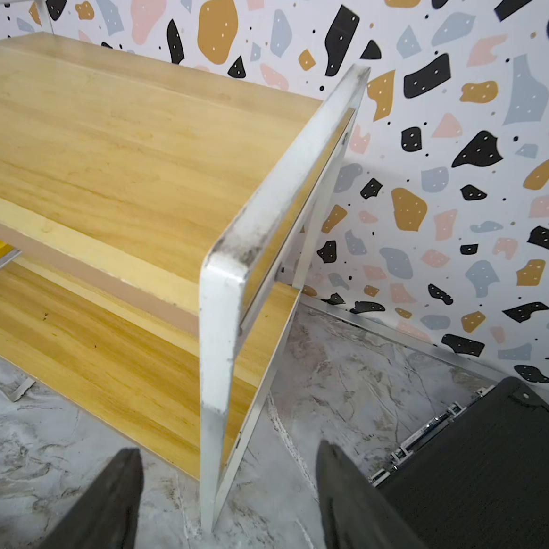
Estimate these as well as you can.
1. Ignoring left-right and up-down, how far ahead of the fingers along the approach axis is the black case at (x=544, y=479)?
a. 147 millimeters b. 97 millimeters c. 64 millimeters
a
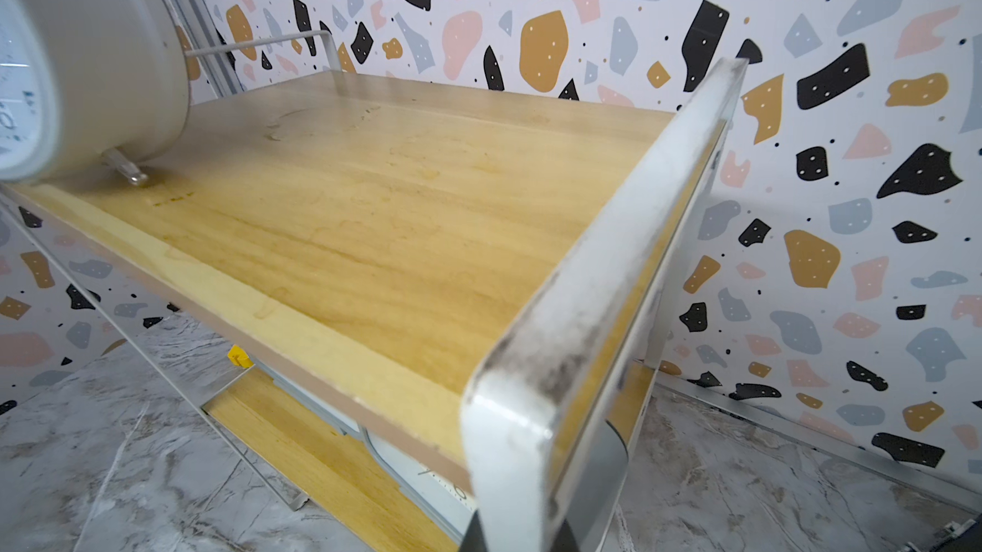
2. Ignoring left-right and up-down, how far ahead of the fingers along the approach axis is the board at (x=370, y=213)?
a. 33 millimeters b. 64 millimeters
b
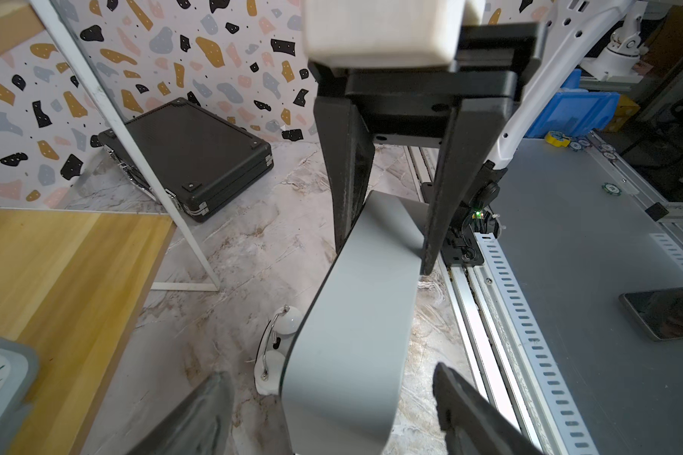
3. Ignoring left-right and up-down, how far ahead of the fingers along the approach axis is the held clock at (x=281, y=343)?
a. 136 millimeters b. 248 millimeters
a
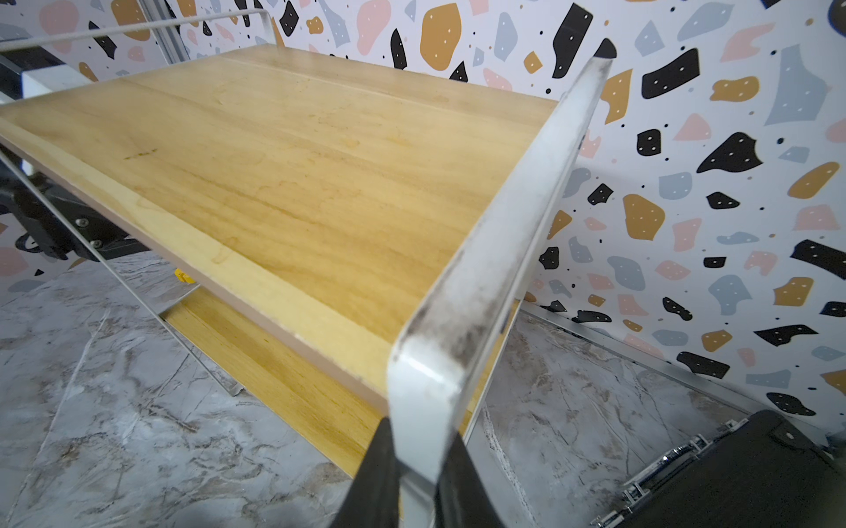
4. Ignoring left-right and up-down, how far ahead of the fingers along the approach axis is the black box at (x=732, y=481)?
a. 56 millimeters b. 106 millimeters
b
